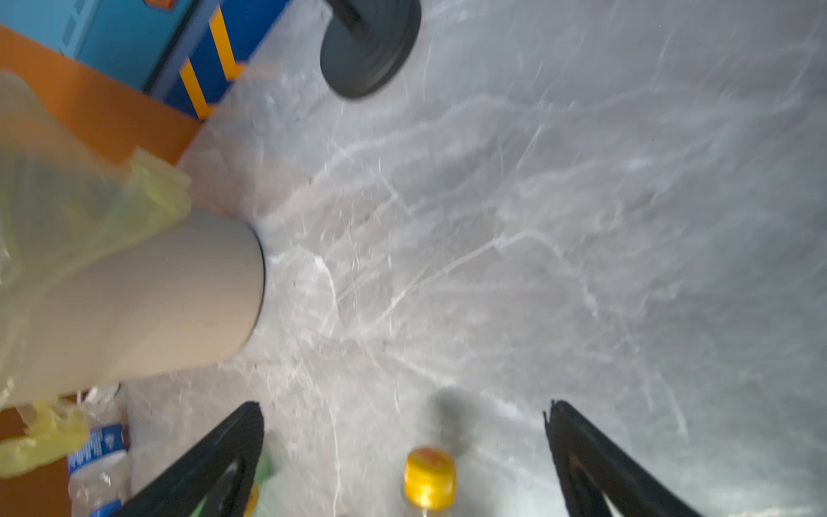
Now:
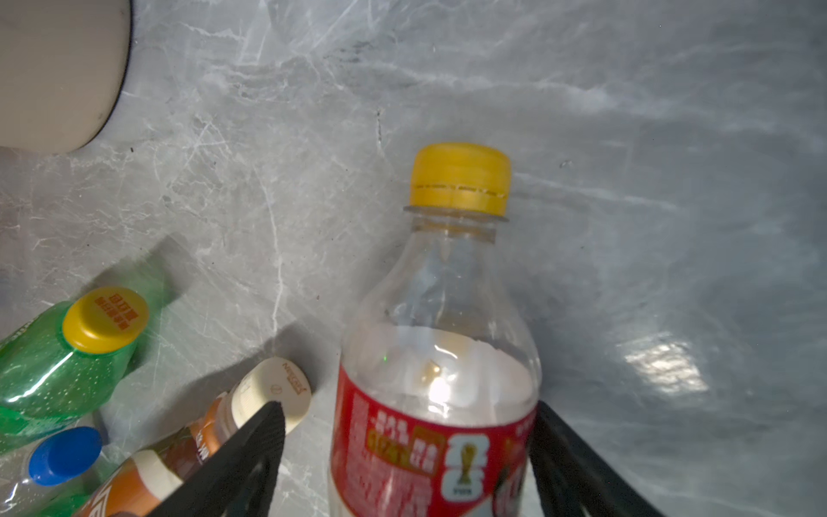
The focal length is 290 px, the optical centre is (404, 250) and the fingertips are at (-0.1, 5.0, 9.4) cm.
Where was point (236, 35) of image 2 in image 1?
[319, 316]
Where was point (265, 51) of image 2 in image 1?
[335, 330]
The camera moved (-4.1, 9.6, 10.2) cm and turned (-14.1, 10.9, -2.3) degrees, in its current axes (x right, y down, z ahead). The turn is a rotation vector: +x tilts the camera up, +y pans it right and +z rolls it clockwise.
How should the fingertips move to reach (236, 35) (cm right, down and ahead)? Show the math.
In image 1: (319, 316)
Lens distortion: small, but non-square pixels can throw off triangulation
Depth ≈ 15.6 cm
Right of the camera ≈ -9.0 cm
Down from the camera ≈ -10.9 cm
Offset = (right, down, depth) - fingertips = (-9.0, -10.9, 15.6) - (-0.1, 5.0, 9.4) = (-8.9, -15.9, 6.2) cm
Between the fingers? no
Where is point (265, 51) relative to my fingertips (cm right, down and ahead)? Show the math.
In image 1: (335, 330)
Lens distortion: small, but non-square pixels can throw off triangulation
Depth ≈ 15.0 cm
Right of the camera ≈ -7.2 cm
Down from the camera ≈ -9.7 cm
Offset = (right, down, depth) - fingertips = (-7.2, -9.7, 15.0) - (-0.1, 5.0, 9.4) = (-7.1, -14.7, 5.6) cm
Between the fingers? no
